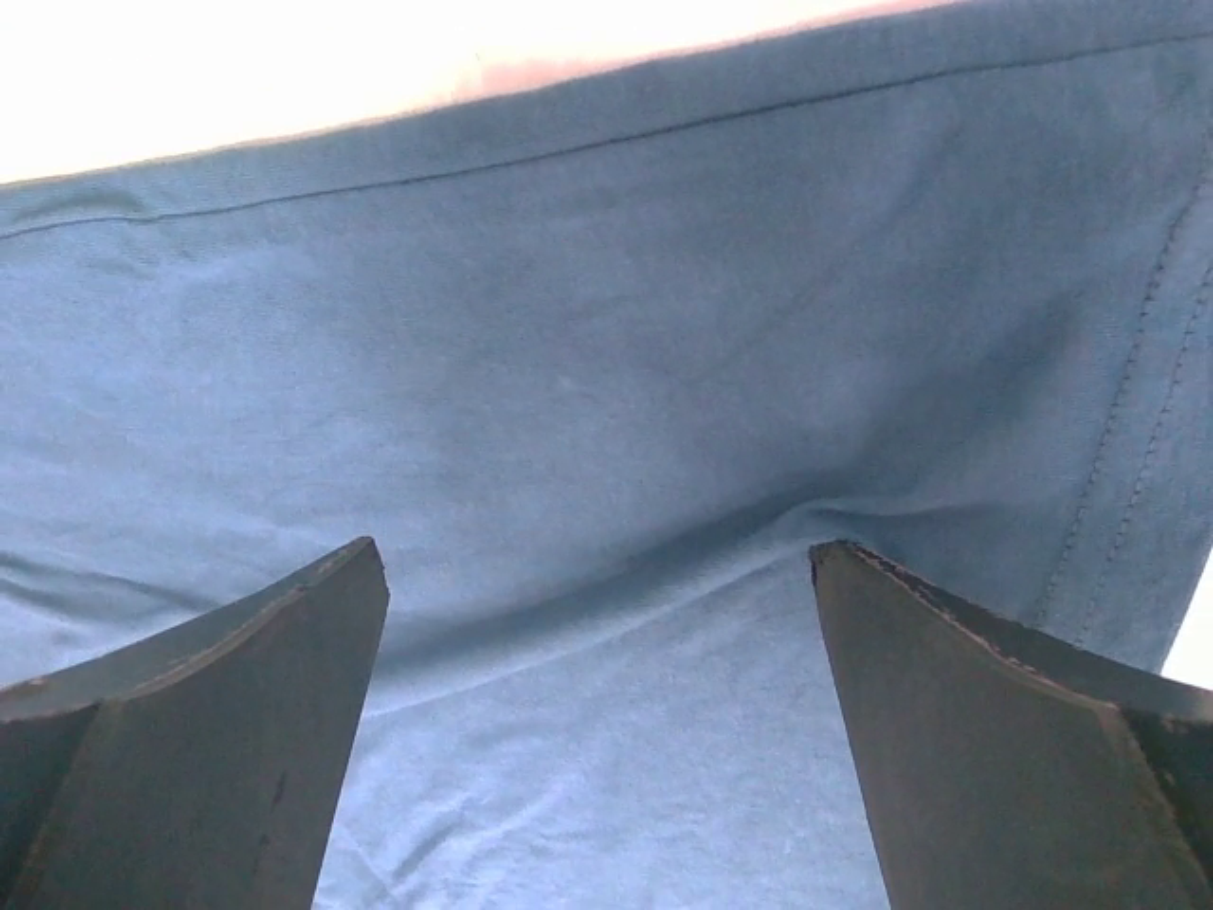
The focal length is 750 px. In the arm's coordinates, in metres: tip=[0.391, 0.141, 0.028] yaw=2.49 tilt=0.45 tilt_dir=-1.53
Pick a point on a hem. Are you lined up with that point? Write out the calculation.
Hem: pixel (571, 143)
Going straight down, the gripper lands at: (626, 504)
Offset right in the image: about -0.012 m
Offset up in the image: about 0.073 m
Image right, in the arm's axes = (cos(yaw), sin(yaw)) = (cos(2.49), sin(2.49)) = (-0.795, 0.606)
Image up, in the arm's axes = (-sin(yaw), cos(yaw)) = (-0.606, -0.795)
Move = offset right * image right + offset up * image up = -0.012 * (-0.795, 0.606) + 0.073 * (-0.606, -0.795) = (-0.035, -0.065) m
Goal = tip + move = (0.391, 0.141) + (-0.035, -0.065) = (0.356, 0.076) m
Distance to move = sqrt((-0.035)^2 + (-0.065)^2) = 0.074 m
Lined up (within 0.02 m)? 0.074 >= 0.02, so no
